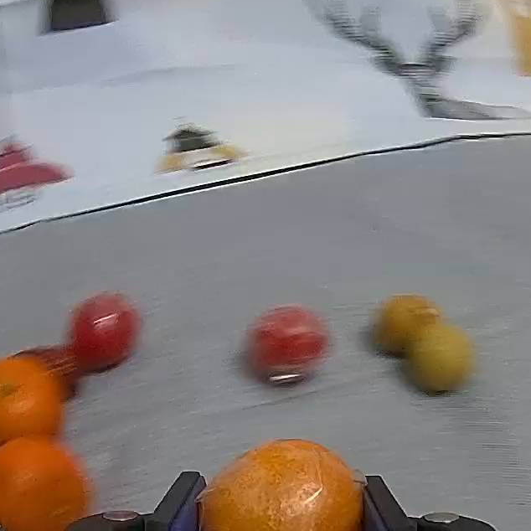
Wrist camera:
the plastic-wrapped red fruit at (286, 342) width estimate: 0.032 m
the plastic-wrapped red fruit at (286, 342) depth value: 0.239 m
